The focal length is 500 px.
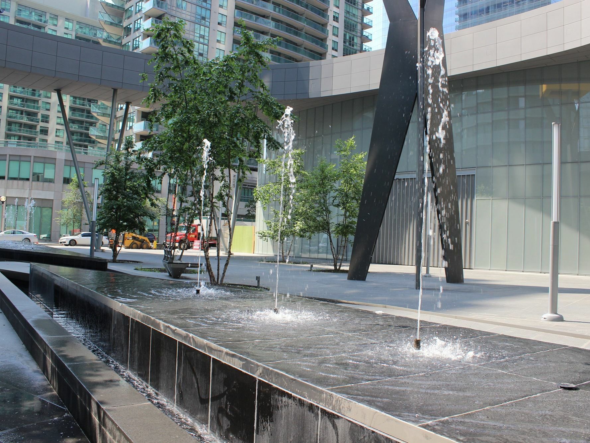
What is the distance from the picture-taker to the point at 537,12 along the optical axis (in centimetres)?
2103

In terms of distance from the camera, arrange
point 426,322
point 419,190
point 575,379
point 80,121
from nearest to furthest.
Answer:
1. point 575,379
2. point 426,322
3. point 419,190
4. point 80,121

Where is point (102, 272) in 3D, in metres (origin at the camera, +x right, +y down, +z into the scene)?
(-3.36, 0.89, 8.70)

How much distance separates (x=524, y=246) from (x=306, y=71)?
15.0m

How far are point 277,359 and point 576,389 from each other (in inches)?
66.0

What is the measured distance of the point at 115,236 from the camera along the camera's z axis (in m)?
21.6

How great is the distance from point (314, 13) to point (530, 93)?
44.4 meters

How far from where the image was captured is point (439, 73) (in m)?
14.6

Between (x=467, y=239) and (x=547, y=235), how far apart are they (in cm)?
368

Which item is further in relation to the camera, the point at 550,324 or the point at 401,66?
the point at 401,66

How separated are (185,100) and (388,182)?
6182 millimetres

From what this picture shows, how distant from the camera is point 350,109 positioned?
96.1 ft

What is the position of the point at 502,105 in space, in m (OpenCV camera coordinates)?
(9.96, -5.53, 23.69)

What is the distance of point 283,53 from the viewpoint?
5902 centimetres

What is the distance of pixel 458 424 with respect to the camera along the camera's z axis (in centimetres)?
201

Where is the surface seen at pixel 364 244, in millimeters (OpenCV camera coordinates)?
(2108, 705, 15057)

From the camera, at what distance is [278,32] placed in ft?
191

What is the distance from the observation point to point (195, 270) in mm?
17005

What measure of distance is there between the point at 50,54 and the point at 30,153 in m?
30.7

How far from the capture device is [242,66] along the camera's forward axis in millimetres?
11114

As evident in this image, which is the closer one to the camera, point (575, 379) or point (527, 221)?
point (575, 379)

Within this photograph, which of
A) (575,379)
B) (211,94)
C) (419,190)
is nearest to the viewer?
(575,379)

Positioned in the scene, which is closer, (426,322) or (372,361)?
(372,361)
